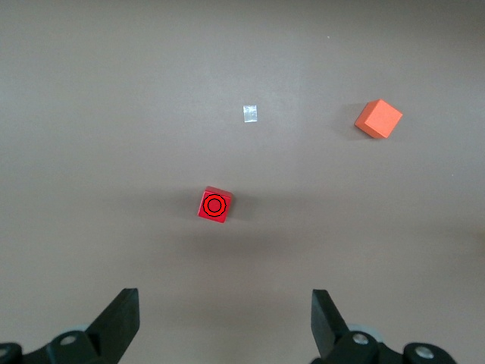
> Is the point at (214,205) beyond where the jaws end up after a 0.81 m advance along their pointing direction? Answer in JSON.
{"estimate": false}
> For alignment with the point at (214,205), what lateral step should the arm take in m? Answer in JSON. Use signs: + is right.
{"right_m": -0.043}
